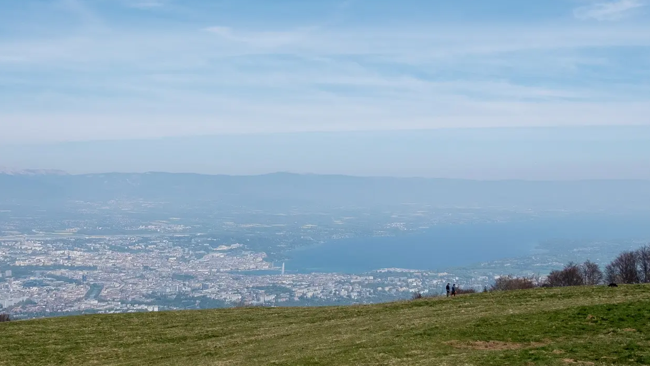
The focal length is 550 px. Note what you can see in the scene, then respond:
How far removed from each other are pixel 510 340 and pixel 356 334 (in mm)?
7849

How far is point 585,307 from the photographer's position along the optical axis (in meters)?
28.8

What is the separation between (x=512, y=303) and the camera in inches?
1364

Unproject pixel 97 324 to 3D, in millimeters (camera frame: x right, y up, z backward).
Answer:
(-16308, -10193, -38567)

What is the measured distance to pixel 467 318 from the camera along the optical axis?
30.0 metres

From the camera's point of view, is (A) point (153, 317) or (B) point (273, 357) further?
(A) point (153, 317)

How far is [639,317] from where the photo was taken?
84.9 ft

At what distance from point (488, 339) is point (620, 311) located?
7007mm

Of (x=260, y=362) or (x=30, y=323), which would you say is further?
(x=30, y=323)

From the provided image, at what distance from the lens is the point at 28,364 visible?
29602mm

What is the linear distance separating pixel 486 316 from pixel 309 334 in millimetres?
9712

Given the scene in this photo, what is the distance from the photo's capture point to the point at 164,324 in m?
39.0

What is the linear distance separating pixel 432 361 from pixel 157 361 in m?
14.8

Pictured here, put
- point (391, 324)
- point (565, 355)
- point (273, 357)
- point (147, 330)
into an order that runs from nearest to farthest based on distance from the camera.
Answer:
1. point (565, 355)
2. point (273, 357)
3. point (391, 324)
4. point (147, 330)

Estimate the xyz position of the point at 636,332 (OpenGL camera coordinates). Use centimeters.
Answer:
(1265, -615, -2351)

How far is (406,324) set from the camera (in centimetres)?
3032

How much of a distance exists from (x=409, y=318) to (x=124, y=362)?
53.1 ft

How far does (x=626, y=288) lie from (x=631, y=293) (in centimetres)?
224

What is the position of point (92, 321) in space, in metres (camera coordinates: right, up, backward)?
(-17.09, -10.24, -39.58)

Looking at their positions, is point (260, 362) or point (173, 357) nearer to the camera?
point (260, 362)

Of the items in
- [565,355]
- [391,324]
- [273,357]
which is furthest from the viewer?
[391,324]

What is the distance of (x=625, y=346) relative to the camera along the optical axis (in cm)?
2145

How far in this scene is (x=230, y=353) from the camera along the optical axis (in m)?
28.3
